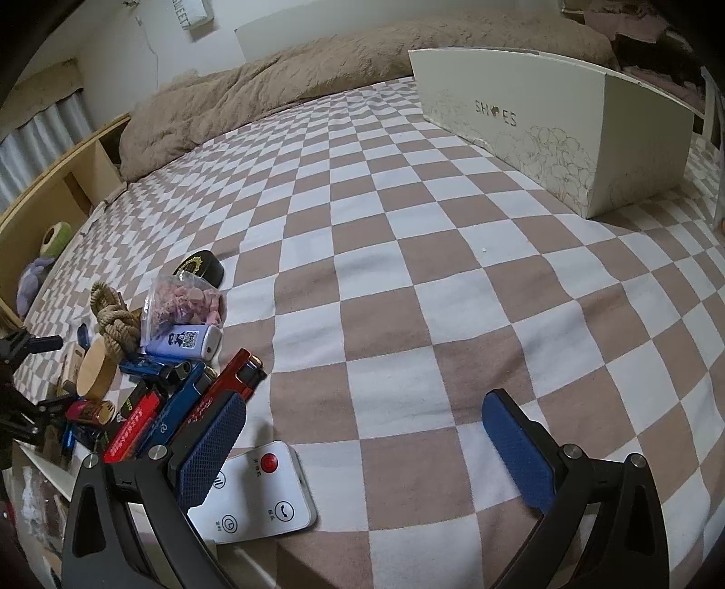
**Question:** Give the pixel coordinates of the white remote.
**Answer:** (258,494)

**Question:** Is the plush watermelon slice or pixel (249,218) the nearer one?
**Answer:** I can't spot any plush watermelon slice.

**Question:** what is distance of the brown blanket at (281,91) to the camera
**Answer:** Approx. 0.623 meters

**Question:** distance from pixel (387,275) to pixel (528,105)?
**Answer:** Approx. 0.186 meters

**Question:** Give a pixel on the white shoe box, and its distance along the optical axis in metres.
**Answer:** (567,132), 0.128 meters

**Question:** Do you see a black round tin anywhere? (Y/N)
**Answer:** Y

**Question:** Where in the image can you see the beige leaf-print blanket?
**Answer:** I can't see the beige leaf-print blanket here.

